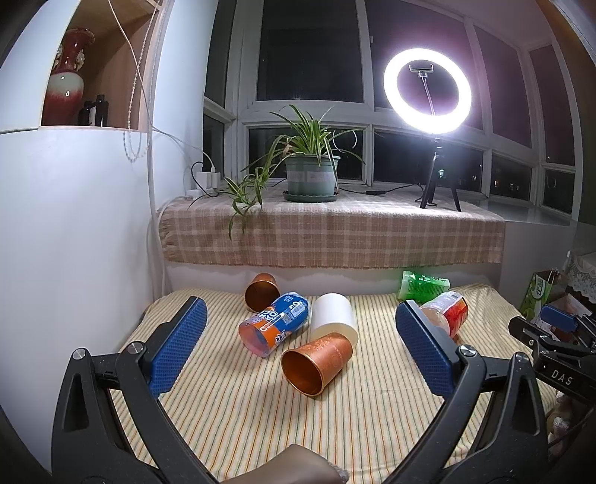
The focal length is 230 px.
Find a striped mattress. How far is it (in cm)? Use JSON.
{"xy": [260, 409], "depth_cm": 22.3}
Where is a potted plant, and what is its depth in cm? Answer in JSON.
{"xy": [311, 175], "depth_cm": 53.3}
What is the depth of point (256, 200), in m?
0.437
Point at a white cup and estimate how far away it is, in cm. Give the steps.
Pixel: (333, 316)
Opposite edges: (311, 317), (356, 321)
Apparent size = √((356 - 311)² + (321 - 317)²) = 45 px
Actual size ≈ 6.8 cm
Depth = focal length · actual size / apparent size = 230 · 6.8 / 45 = 34.8 cm
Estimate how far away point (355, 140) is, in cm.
110.4
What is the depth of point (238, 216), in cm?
46.6
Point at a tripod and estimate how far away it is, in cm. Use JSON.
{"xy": [428, 93], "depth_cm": 45.5}
